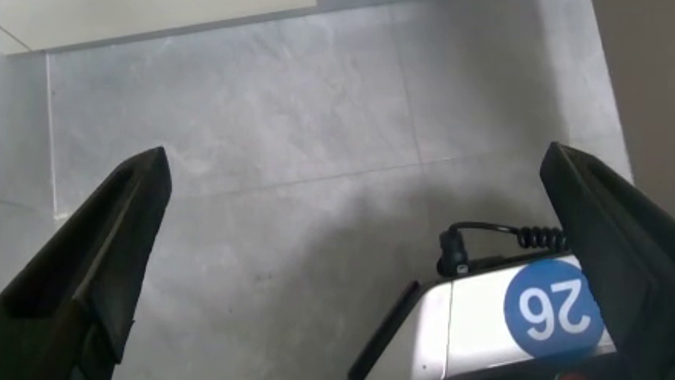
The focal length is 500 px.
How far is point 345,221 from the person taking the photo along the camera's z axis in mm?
736

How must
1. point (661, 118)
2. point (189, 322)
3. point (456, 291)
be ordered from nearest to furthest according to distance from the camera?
point (456, 291) < point (661, 118) < point (189, 322)

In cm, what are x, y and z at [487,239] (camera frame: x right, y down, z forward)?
(21.6, 7.3, 73.5)

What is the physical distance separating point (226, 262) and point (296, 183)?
0.511ft

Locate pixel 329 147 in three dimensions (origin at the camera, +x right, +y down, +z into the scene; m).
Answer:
(-0.015, -0.063, 0.755)

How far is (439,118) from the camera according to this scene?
2.513ft

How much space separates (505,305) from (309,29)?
0.52m

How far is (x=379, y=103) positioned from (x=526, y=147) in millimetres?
232

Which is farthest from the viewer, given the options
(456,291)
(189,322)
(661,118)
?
(189,322)

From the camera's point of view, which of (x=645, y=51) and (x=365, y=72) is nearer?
(x=645, y=51)

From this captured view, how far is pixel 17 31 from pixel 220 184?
0.33m

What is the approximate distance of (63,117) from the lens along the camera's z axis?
2.476 ft

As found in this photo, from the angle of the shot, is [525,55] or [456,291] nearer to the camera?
[456,291]

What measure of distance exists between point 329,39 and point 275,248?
337 mm

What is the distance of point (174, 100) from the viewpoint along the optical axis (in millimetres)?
762

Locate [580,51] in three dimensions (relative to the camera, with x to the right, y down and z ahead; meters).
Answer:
(0.379, -0.217, 0.788)

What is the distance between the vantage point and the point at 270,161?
75.0 cm

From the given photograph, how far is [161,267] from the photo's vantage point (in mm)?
719

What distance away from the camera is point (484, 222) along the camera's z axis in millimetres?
734

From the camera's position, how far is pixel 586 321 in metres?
0.48

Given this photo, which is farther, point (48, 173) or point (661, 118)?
point (48, 173)

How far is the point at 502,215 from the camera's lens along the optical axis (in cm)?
74.2

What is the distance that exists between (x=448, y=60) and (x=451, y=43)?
2.9 centimetres
